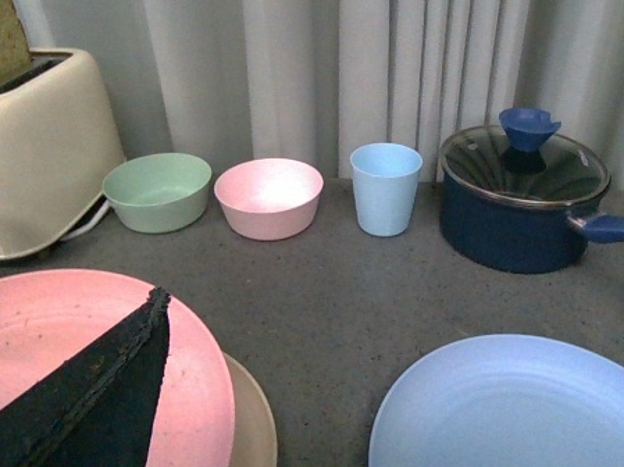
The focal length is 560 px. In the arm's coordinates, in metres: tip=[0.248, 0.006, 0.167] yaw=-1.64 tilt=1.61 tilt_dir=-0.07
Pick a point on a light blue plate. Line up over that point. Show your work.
Light blue plate: at (514, 442)
Where the gripper would land: below the image
Offset right in the image ≈ 0.099 m
Offset up in the image ≈ 0.174 m
Image right, in the arm's axes = (cos(yaw), sin(yaw)) = (cos(-1.64), sin(-1.64)) = (-0.069, -0.998)
Image up, in the arm's axes = (-sin(yaw), cos(yaw)) = (0.998, -0.069)
Move = offset right · image right + offset up · image up = 0.099 · (-0.069, -0.998) + 0.174 · (0.998, -0.069) = (0.167, -0.111) m
New position = tip + move = (0.248, 0.006) + (0.167, -0.111) = (0.415, -0.105) m
Distance to move = √(0.167² + (-0.111)²) = 0.201 m
Lined up before the move (within 0.02 m)? 0.201 ≥ 0.02, so no
